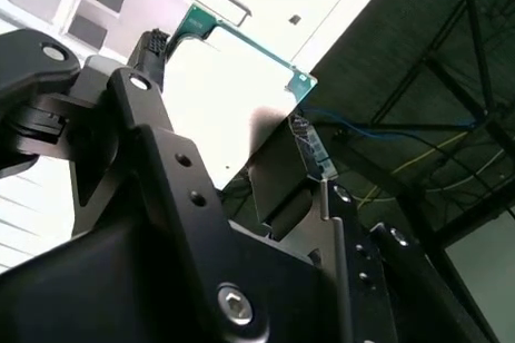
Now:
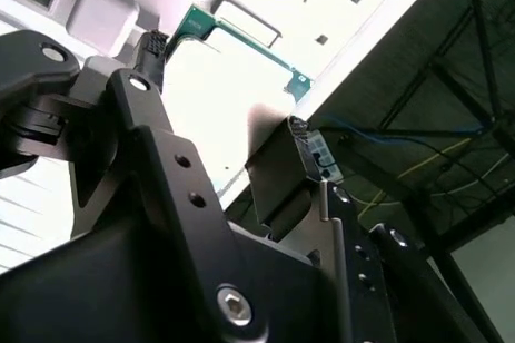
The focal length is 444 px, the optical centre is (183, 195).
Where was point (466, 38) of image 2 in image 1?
[460, 31]
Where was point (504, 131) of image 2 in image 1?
[497, 125]
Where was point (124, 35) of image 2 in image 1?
[67, 3]
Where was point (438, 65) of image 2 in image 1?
[433, 59]
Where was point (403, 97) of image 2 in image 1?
[396, 91]
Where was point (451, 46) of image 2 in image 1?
[444, 39]
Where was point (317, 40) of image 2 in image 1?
[290, 20]
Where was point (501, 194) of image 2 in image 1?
[496, 190]
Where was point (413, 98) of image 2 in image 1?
[407, 92]
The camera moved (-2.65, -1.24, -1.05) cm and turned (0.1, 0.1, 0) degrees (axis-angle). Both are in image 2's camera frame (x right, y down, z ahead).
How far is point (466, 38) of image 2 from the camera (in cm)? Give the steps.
In image 1: (460, 31)
Lens distortion: too large to triangulate
Depth ~ 117.5 cm
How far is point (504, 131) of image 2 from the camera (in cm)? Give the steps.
In image 1: (497, 125)
Lens distortion: too large to triangulate
Depth ~ 94.8 cm
